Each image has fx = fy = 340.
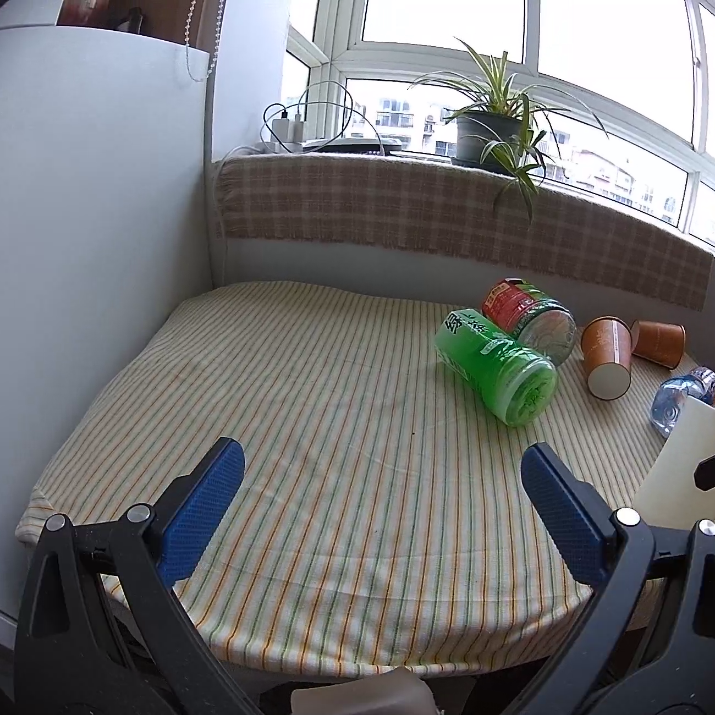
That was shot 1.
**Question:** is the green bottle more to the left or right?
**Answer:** right

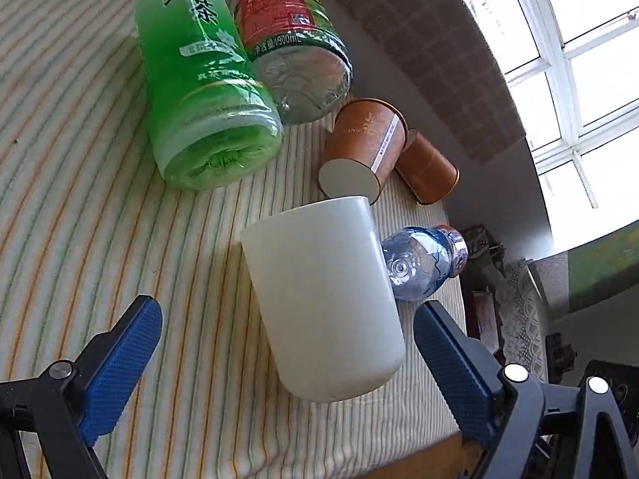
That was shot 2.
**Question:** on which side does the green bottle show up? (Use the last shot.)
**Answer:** left

